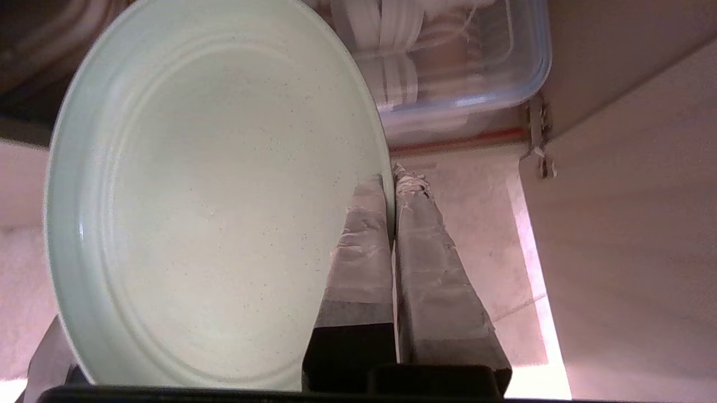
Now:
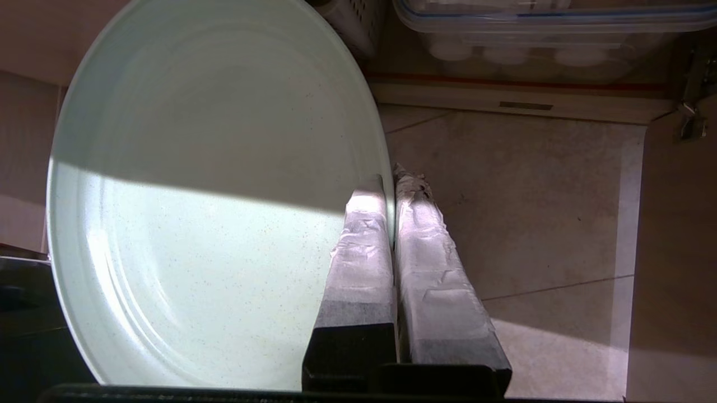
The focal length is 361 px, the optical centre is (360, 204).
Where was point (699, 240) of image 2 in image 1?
[580, 263]
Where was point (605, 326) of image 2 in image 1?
[540, 347]
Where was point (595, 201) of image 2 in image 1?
[498, 234]
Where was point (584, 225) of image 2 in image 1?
[496, 258]
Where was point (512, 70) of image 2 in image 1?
[394, 140]
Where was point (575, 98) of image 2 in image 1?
[453, 155]
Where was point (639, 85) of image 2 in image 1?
[500, 135]
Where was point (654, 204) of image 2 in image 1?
[542, 232]
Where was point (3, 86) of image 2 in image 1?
out of view
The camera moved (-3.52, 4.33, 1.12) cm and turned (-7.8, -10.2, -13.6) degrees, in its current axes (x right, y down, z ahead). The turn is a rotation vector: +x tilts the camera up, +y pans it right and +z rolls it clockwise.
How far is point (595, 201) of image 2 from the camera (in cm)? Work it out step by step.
In image 1: (498, 234)
Lens distortion: small
Corrected for the turn = (498, 234) rotated by (7.8, 10.2, 13.6) degrees = (570, 228)
Shift in y = 228 - 201 = 27 px
Pixels from centre = 228 - 204 = 24 px
Depth = (focal length * move down - pixels from centre * move ahead) / shift = (361 * 4.33 - 24 * 1.12) / 27 = (1563.13 - 26.88) / 27 = 1536.25 / 27 = 56.9 cm
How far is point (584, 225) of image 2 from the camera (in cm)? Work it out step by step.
In image 1: (496, 258)
Lens distortion: small
Corrected for the turn = (496, 258) rotated by (7.8, 10.2, 13.6) degrees = (559, 252)
Shift in y = 252 - 225 = 27 px
Pixels from centre = 252 - 204 = 48 px
Depth = (focal length * move down - pixels from centre * move ahead) / shift = (361 * 4.33 - 48 * 1.12) / 27 = (1563.13 - 53.76) / 27 = 1509.37 / 27 = 55.9 cm
